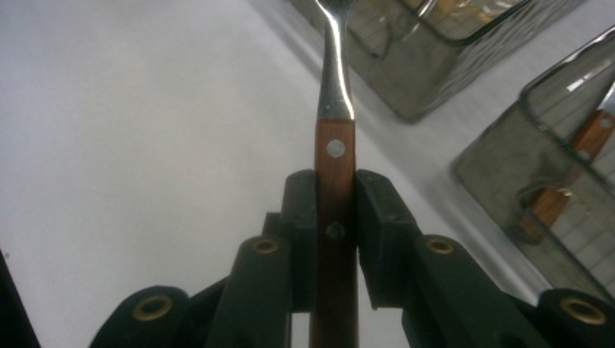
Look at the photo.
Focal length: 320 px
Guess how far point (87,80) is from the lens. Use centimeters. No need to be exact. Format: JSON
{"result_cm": 22}
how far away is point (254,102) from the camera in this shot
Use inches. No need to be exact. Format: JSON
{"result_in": 8}
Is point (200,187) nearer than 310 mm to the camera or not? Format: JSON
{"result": true}
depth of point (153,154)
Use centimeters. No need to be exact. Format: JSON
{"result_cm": 20}
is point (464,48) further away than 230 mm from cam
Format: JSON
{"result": false}
